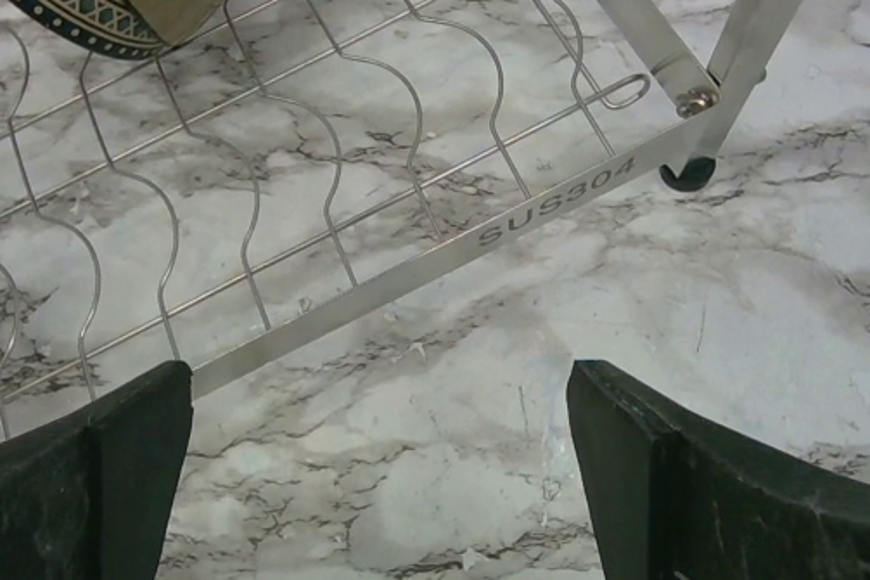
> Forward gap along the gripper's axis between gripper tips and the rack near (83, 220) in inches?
6.8 inches
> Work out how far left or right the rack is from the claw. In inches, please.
Left by 6.3 inches
